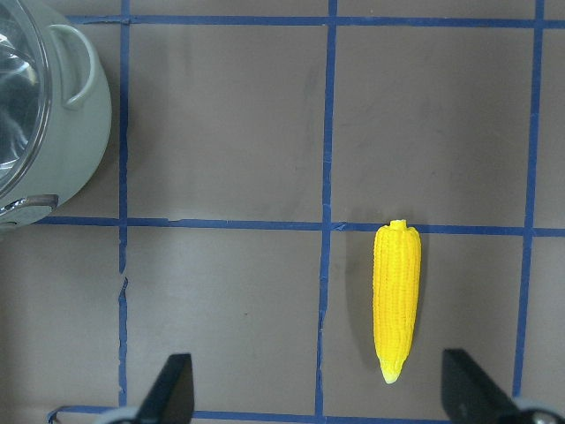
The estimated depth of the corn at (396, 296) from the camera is 44cm.
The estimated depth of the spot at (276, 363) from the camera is 50cm.
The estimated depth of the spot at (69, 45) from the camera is 38cm.
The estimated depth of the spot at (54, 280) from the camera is 50cm.
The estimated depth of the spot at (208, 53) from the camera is 48cm.
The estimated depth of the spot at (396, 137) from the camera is 48cm.
